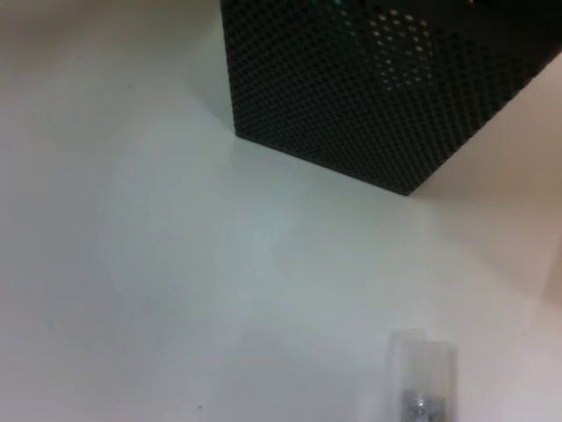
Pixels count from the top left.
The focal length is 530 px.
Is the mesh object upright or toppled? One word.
Upright
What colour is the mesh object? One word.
Black
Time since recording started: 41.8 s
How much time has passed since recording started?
41.8 seconds
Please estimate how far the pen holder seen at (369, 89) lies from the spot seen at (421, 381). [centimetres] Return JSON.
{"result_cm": 11}
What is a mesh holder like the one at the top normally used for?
Holding pens or small items
